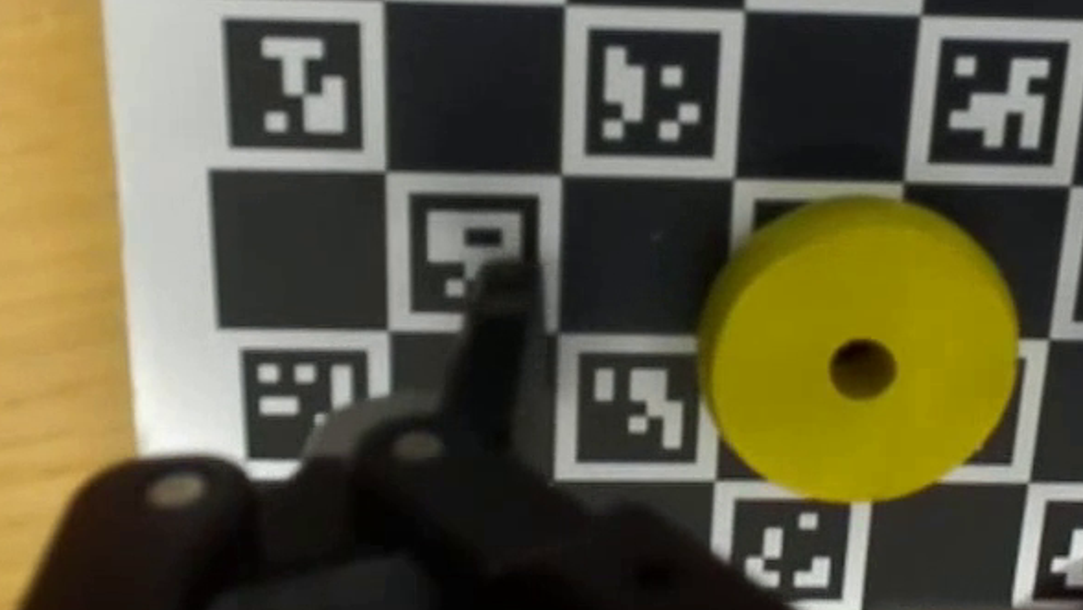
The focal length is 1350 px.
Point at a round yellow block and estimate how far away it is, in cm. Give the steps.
Position in the image: (859, 323)
Edges: (698, 349), (1015, 349)
Size in the image = 1015 - 698 = 317 px
Physical size: about 3.6 cm
Depth = focal length * physical size / size in the image = 1350 * 3.6 / 317 = 15.3 cm
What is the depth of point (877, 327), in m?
0.152
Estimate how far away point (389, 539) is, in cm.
10.9
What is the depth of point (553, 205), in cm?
15.6
